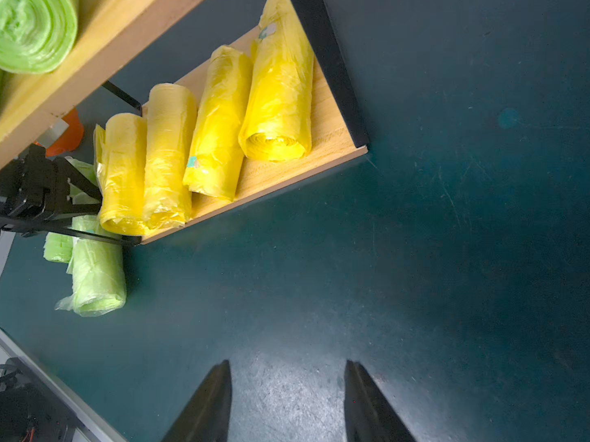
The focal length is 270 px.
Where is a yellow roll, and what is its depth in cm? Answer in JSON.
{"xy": [274, 137], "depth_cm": 24.1}
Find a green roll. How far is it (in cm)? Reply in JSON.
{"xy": [16, 24], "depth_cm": 12.2}
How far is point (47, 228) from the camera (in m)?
0.276
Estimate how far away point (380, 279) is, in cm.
21.5
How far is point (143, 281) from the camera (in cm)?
33.6
